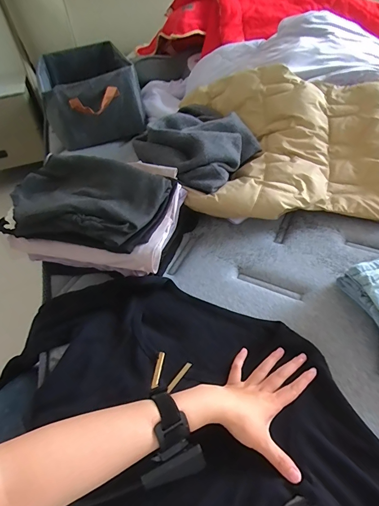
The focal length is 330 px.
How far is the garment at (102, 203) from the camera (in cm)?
58.9
